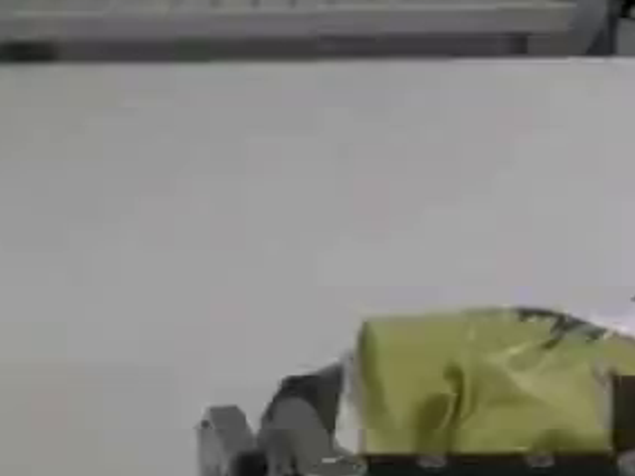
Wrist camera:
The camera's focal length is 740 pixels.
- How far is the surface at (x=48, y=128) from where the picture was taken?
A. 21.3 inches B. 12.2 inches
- A
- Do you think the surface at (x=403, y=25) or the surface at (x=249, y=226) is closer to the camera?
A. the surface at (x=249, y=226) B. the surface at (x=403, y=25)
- A
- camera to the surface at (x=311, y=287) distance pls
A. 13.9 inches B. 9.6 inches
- A
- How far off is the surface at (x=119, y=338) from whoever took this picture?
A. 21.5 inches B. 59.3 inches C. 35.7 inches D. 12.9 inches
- D
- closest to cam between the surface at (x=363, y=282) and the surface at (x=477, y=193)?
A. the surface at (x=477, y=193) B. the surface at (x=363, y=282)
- B
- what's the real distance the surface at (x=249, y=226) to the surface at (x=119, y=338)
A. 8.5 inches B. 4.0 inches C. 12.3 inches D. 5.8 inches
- B
